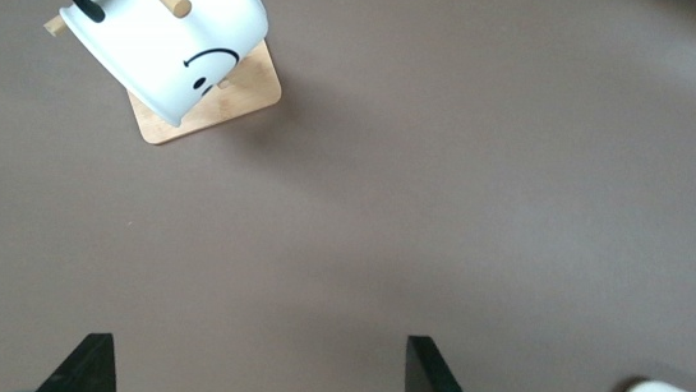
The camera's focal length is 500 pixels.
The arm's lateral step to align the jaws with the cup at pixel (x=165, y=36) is 5.7 cm left.
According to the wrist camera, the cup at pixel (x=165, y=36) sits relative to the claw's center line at 12.7 cm up.
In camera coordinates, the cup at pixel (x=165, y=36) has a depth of 26.3 cm.
